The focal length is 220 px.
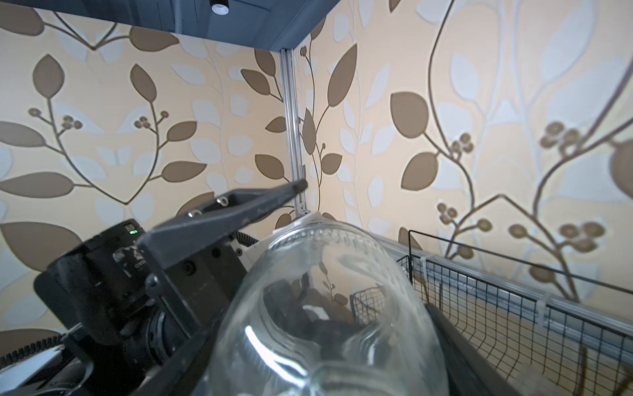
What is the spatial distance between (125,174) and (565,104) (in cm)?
85.7

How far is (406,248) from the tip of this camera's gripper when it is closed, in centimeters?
39.4

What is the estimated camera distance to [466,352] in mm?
68

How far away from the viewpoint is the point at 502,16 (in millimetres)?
285

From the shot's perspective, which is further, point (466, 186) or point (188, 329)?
point (466, 186)

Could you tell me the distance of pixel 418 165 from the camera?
1.362 ft

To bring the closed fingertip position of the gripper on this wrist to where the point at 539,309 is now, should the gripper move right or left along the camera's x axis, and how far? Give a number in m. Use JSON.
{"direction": "right", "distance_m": 0.265}

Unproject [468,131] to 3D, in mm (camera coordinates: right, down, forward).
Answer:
(223, -89, 336)

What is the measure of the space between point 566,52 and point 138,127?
2.727ft

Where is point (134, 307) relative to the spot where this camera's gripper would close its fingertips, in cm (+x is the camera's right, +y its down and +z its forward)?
(-15.2, 3.5, 8.4)

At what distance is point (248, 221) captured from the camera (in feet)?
0.436

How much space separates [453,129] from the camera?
1.162 ft

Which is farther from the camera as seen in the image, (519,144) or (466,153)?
(466,153)

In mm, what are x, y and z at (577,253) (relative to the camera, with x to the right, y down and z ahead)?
(295, 64, 254)

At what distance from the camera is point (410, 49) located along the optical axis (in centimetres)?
39.6

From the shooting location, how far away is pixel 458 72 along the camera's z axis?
1.106 ft

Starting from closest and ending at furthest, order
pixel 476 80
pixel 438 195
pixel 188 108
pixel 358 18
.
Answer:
pixel 476 80 → pixel 438 195 → pixel 358 18 → pixel 188 108

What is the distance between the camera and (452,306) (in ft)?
1.239

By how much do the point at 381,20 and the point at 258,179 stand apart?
1.780 ft

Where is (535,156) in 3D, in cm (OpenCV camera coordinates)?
(26.6, -4.3, 27.6)

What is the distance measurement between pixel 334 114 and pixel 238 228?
0.535m

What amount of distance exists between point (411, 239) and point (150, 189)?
682mm

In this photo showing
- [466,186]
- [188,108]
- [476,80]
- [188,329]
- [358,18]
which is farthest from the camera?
[188,108]

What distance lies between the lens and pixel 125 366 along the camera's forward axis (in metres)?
0.191

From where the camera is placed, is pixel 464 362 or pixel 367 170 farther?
pixel 367 170

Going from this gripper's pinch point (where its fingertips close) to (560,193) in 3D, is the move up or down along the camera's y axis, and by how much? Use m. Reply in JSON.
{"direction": "up", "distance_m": 0.051}

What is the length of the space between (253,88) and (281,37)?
0.563 feet
